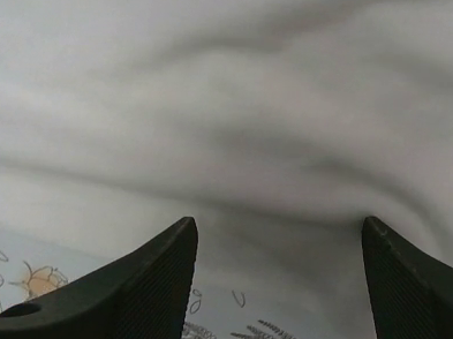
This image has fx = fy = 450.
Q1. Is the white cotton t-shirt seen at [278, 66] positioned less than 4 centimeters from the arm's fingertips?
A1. Nope

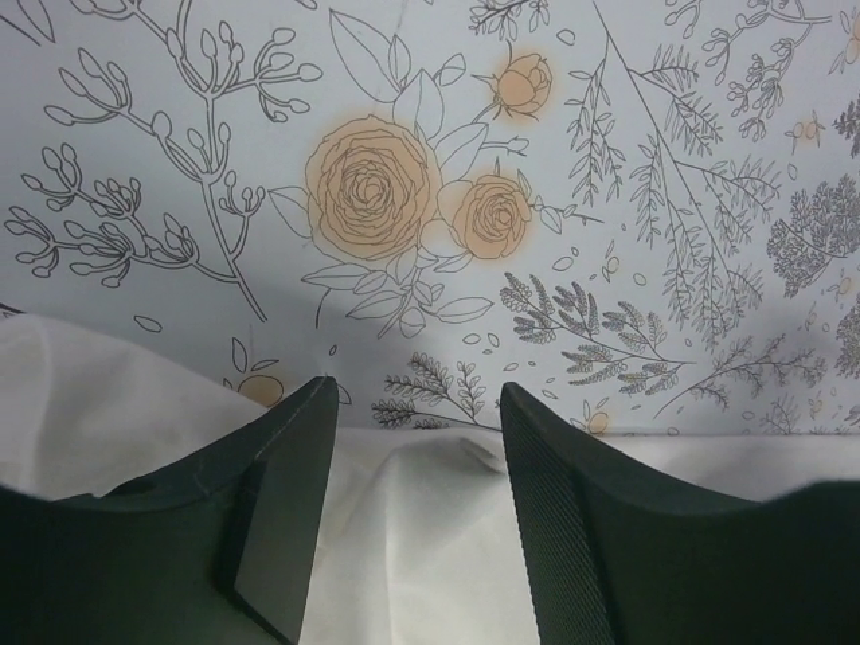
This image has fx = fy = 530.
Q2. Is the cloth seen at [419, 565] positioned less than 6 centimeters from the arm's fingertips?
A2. Nope

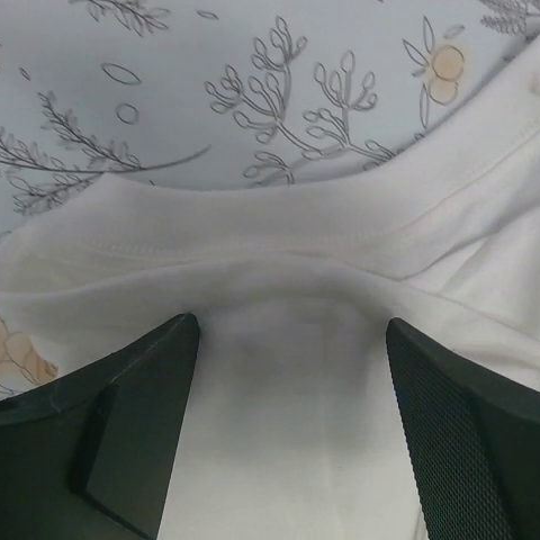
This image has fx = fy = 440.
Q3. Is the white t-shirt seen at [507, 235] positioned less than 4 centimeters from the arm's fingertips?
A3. Nope

